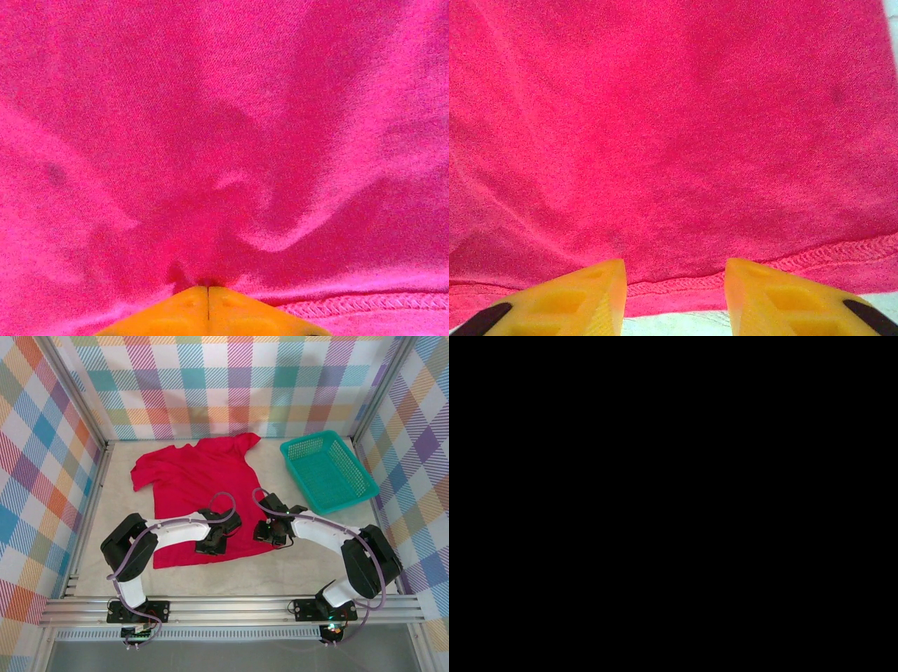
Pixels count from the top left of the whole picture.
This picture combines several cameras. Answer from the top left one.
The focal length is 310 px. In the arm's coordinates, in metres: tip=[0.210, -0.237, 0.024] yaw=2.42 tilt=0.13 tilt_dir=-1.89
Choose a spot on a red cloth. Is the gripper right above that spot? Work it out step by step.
Red cloth: pixel (219, 148)
Going straight down, the gripper lands at: (209, 294)
Offset right in the image ≈ 0.003 m
Offset up in the image ≈ 0.047 m
Image right, in the arm's axes = (cos(yaw), sin(yaw)) = (cos(2.42), sin(2.42)) = (-0.751, 0.661)
Image up, in the arm's axes = (-sin(yaw), cos(yaw)) = (-0.661, -0.751)
Move = offset right × image right + offset up × image up = 0.003 × (-0.751, 0.661) + 0.047 × (-0.661, -0.751) = (-0.033, -0.033) m
Goal = tip + move = (0.210, -0.237) + (-0.033, -0.033) = (0.177, -0.270) m
Distance to move = √((-0.033)² + (-0.033)²) = 0.047 m
Lined up (within 0.02 m)? 0.047 ≥ 0.02, so no
